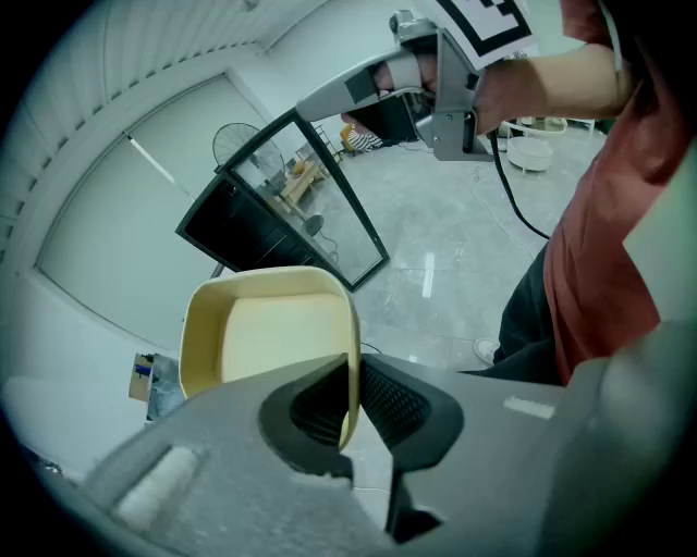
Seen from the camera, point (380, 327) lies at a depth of 38.8 inches.
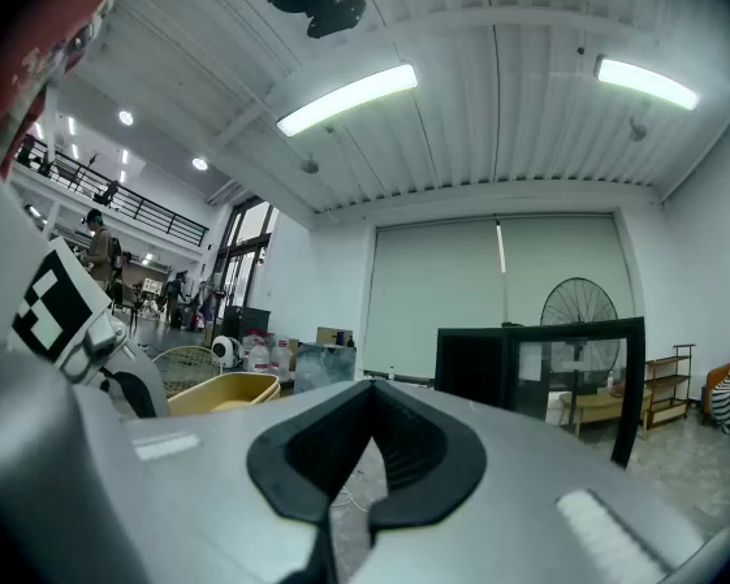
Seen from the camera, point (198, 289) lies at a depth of 191.9 inches.
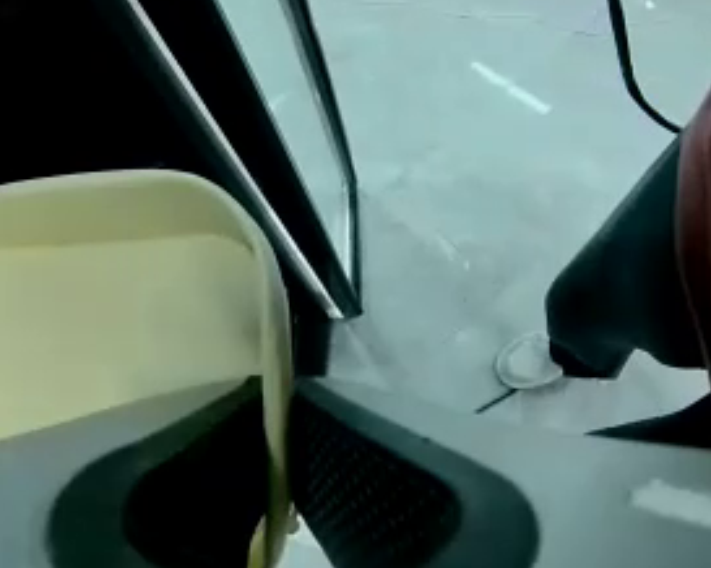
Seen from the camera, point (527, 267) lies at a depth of 37.6 inches.
